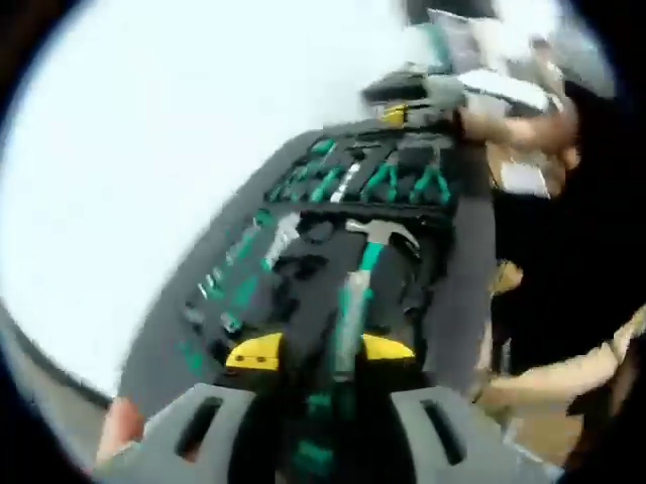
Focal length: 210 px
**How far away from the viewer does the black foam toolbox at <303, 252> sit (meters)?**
0.285m

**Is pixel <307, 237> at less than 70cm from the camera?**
yep

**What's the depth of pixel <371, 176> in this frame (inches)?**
13.5in

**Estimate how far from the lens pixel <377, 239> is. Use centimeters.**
25.0cm

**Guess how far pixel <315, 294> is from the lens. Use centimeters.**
23.3cm

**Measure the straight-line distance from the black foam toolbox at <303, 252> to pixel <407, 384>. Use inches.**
9.3in

